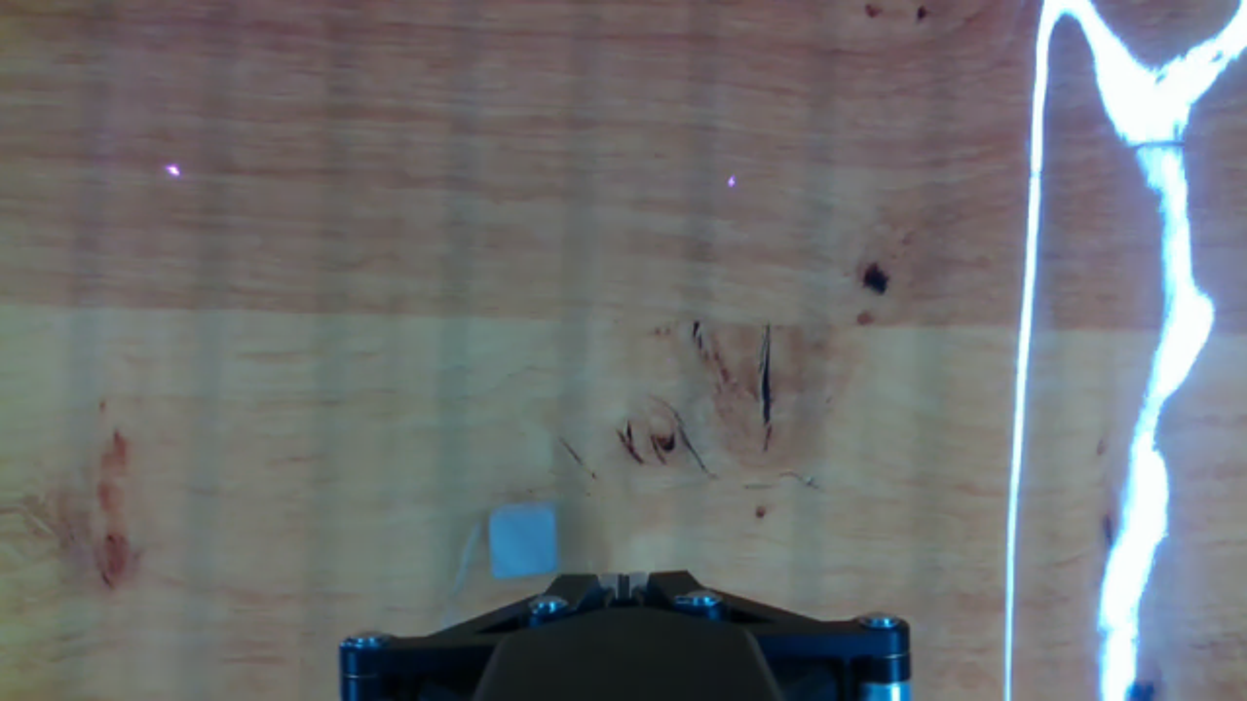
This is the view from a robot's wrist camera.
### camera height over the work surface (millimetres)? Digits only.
296

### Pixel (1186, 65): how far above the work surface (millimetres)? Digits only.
0

